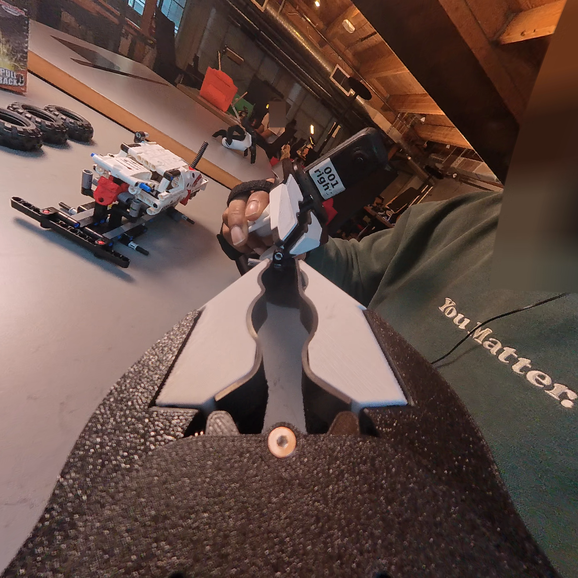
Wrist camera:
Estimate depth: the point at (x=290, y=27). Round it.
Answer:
4.81 m
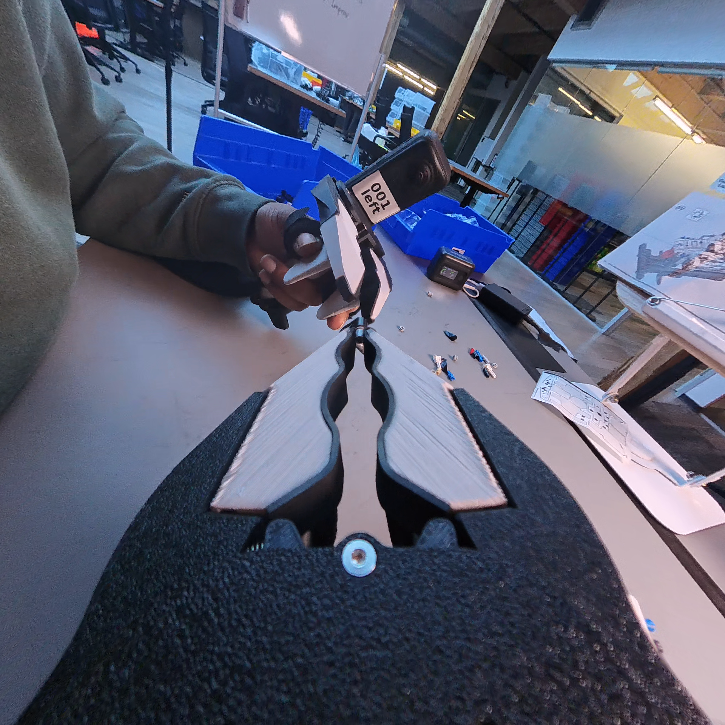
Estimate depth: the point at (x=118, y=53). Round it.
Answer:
3.45 m
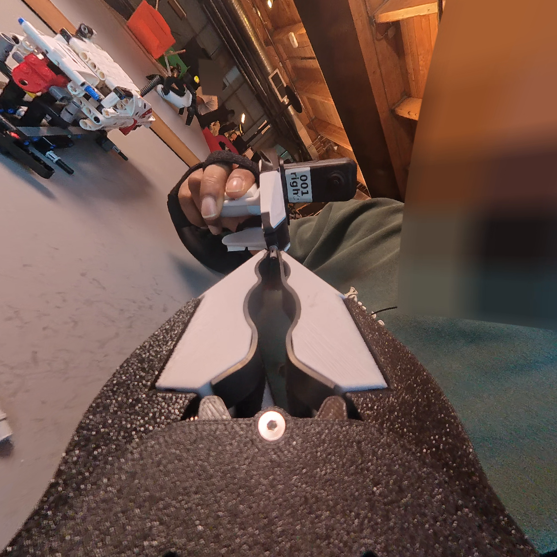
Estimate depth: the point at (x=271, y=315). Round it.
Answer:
0.35 m
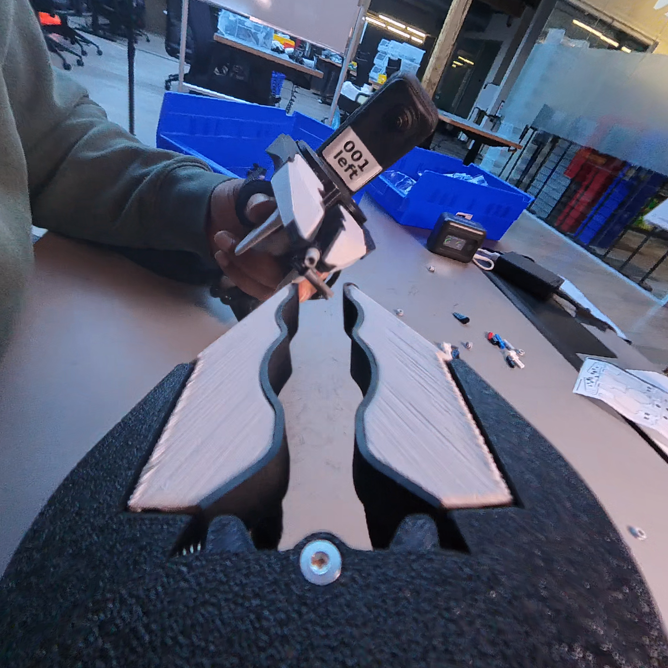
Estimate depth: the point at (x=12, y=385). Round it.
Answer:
0.21 m
